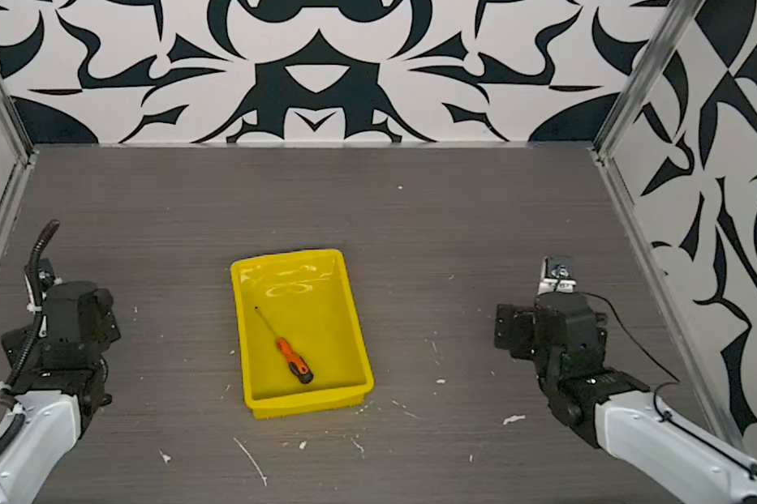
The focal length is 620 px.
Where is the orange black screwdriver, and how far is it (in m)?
(296, 368), 0.913 m
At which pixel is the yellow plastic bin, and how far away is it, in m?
(304, 348), 0.946 m
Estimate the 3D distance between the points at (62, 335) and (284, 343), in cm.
36.9
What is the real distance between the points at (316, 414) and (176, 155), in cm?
59.7
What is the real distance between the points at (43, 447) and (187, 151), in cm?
78.6
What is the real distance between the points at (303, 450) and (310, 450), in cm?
1.2
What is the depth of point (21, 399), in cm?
60.0
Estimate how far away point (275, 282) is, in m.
1.03
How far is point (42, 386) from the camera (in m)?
0.64
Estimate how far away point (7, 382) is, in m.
0.66
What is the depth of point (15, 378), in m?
0.67
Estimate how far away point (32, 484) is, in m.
0.51
